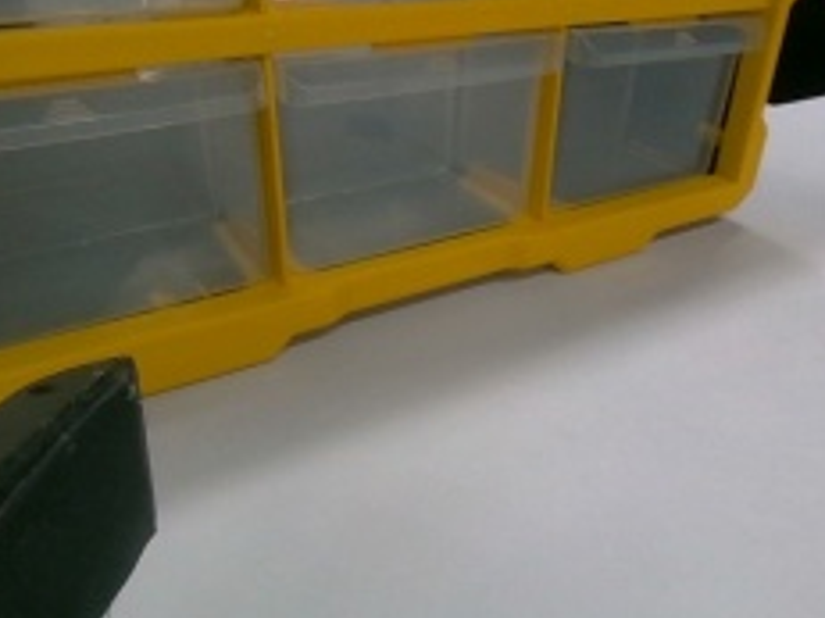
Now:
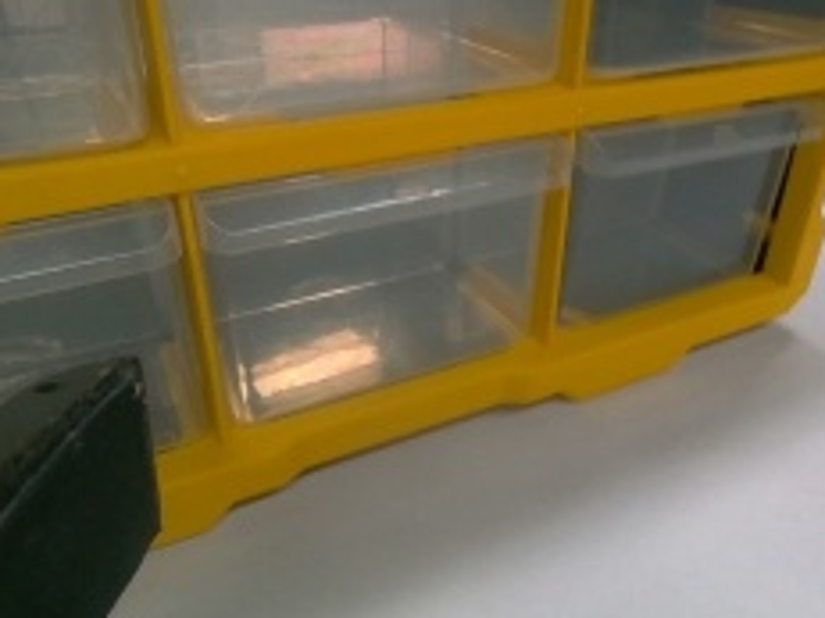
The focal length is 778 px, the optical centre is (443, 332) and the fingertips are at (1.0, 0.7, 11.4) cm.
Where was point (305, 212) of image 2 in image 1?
[360, 78]
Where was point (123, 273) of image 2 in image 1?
[219, 114]
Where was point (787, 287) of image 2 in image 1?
[735, 184]
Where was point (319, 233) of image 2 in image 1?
[372, 95]
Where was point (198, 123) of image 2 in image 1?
[277, 0]
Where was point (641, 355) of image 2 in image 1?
[617, 234]
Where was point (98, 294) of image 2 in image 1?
[192, 142]
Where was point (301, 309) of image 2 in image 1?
[333, 200]
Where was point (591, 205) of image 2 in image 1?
[576, 97]
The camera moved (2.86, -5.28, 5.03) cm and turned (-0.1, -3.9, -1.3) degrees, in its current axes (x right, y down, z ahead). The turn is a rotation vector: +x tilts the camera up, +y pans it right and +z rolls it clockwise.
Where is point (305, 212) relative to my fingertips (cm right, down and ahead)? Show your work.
In image 1: (360, 78)
Lens distortion: small
With the camera's turn undone = (360, 78) rotated by (0.1, 3.9, 1.3) degrees = (419, 76)
Shift in y = 76 - 212 = -136 px
Pixels from centre = 76 - 332 = -256 px
Depth = (focal length * move down - pixels from centre * move ahead) / shift = (778 * (-5.28) - (-256) * 5.03) / (-136) = (-4107.84 - (-1287.68)) / (-136) = -2820.16 / (-136) = 20.7 cm
Right of the camera = (x - centre x) * depth / focal length = (305 - 443) * 20.7 / 778 = -3.7 cm
Down from the camera = (y - centre y) * depth / focal length = (212 - 332) * 20.7 / 778 = -3.2 cm
Offset = (right, down, depth) - fingertips = (-3.7, -3.2, 20.7) - (1.0, 0.7, 11.4) = (-4.7, -3.9, 9.3) cm
Would closing now pinch that exact spot? no
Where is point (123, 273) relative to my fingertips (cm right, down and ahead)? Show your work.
In image 1: (219, 114)
Lens distortion: small
With the camera's turn undone = (219, 114) rotated by (0.1, 3.9, 1.3) degrees = (280, 112)
Shift in y = 112 - 273 = -161 px
Pixels from centre = 112 - 332 = -220 px
Depth = (focal length * move down - pixels from centre * move ahead) / shift = (778 * (-5.28) - (-220) * 5.03) / (-161) = (-4107.84 - (-1106.6)) / (-161) = -3001.24 / (-161) = 18.6 cm
Right of the camera = (x - centre x) * depth / focal length = (123 - 443) * 18.6 / 778 = -7.7 cm
Down from the camera = (y - centre y) * depth / focal length = (273 - 332) * 18.6 / 778 = -1.4 cm
Offset = (right, down, depth) - fingertips = (-7.7, -1.4, 18.6) - (1.0, 0.7, 11.4) = (-8.7, -2.1, 7.2) cm
Would closing now pinch that exact spot? no
